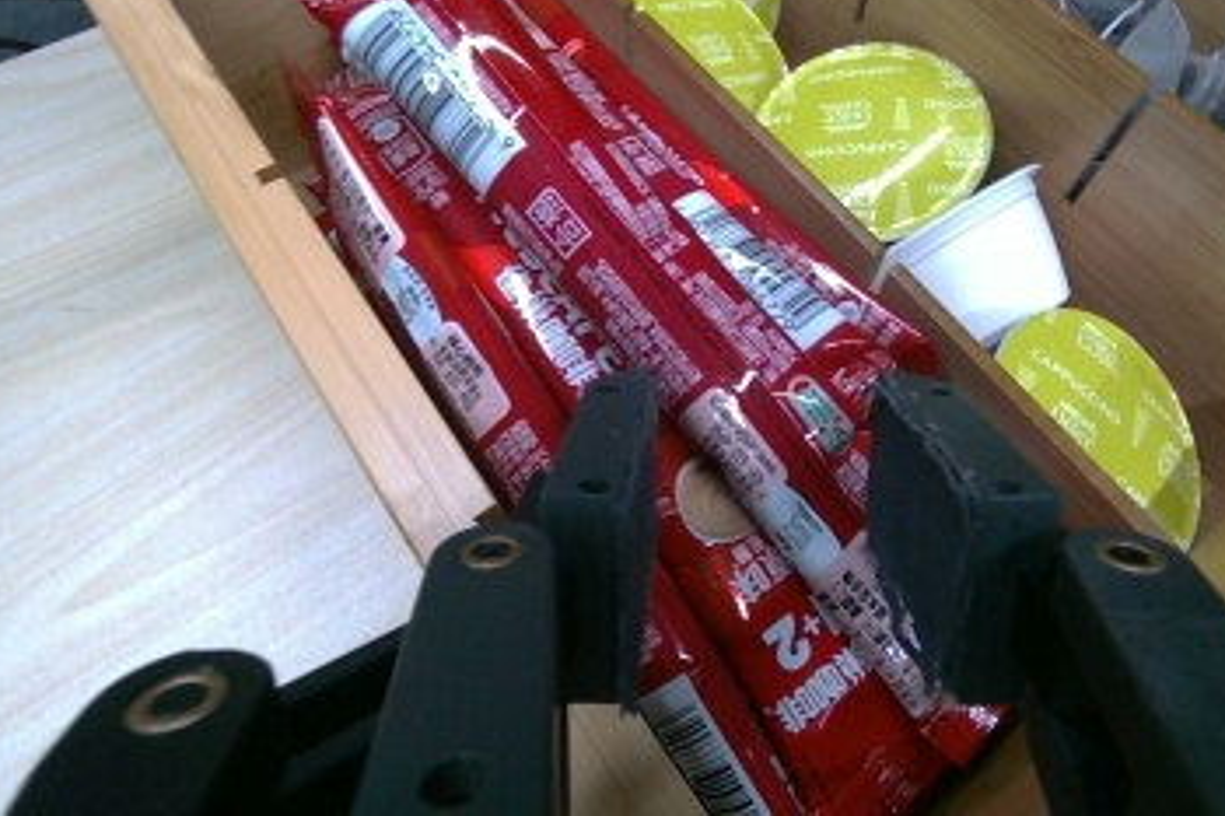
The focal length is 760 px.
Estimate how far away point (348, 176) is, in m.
0.117
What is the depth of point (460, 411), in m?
0.114
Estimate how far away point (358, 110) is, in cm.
12.8
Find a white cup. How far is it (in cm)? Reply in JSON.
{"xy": [992, 246], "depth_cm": 14.8}
